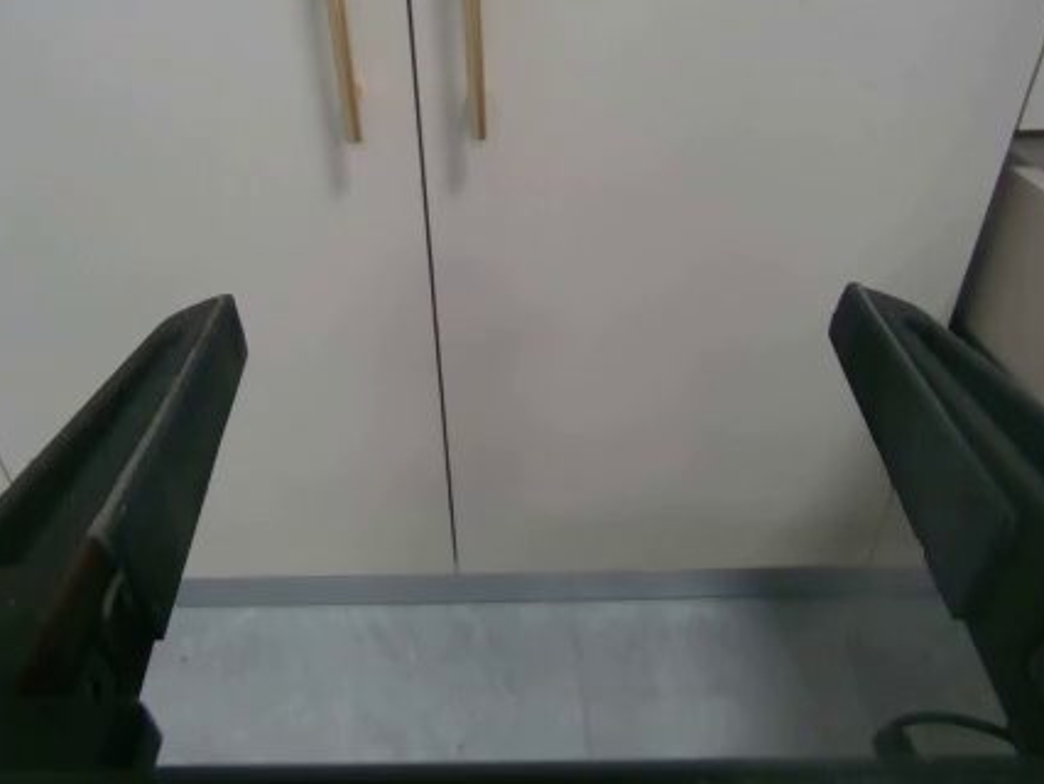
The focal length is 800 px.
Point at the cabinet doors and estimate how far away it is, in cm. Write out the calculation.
Pixel: (682, 197)
Opposite edges: (435, 236), (976, 236)
Size in the image = 976 - 435 = 541 px
Real size ≈ 39.6 cm
Distance from the camera = focal length × real size / size in the image = 800 × 39.6 / 541 = 58.6 cm
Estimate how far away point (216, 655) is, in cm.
86.0
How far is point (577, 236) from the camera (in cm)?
57.2
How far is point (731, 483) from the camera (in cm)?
72.7
